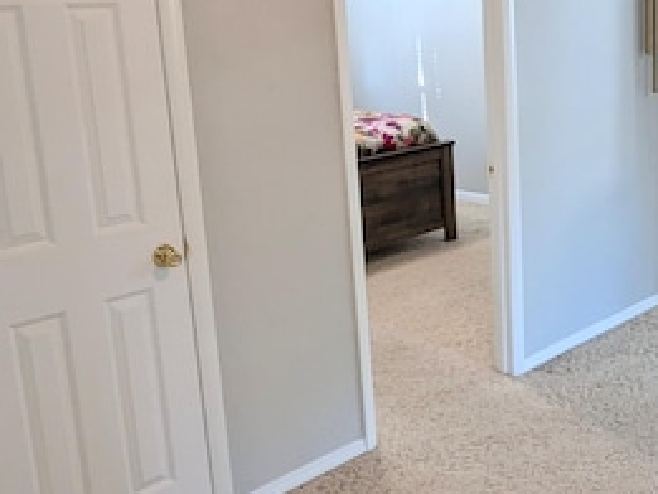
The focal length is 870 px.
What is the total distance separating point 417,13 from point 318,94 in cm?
429

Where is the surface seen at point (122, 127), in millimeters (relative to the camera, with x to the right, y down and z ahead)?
(-541, -332, 2499)

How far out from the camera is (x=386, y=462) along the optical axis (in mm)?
3165

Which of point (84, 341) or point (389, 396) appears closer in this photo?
point (84, 341)

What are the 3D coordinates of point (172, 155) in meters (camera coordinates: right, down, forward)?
(-0.43, -0.27, 2.59)

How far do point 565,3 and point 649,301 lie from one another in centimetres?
163

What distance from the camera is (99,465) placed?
105 inches

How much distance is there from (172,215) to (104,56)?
1.58ft

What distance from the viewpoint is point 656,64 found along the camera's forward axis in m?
3.88

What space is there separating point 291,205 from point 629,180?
1.89m

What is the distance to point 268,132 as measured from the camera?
9.12ft

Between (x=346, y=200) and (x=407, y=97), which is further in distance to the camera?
(x=407, y=97)

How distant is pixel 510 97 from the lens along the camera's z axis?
11.1 feet

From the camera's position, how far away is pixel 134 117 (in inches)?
98.9

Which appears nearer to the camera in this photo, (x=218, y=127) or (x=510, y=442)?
(x=218, y=127)

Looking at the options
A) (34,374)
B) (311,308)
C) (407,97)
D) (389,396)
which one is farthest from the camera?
(407,97)

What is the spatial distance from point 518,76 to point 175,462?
6.21 ft

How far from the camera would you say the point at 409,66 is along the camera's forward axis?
23.1ft

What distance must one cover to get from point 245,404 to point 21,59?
1.24 m

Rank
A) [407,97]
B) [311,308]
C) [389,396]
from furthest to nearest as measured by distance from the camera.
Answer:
[407,97] → [389,396] → [311,308]

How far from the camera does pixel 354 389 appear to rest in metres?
3.17

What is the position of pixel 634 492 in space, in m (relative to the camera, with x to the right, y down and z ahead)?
(1.01, 0.81, 2.77)

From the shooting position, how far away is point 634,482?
2.82 meters
